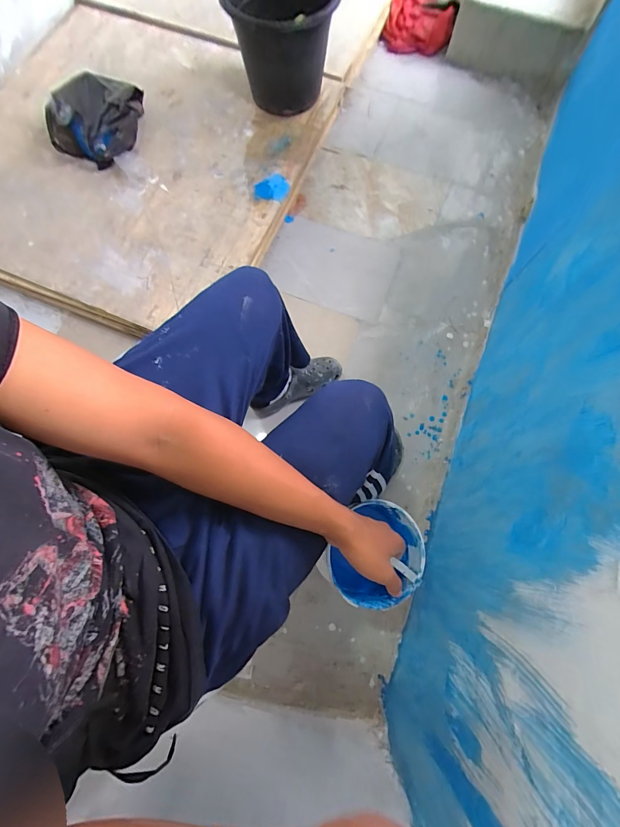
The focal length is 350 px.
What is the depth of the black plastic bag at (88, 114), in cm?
110.4
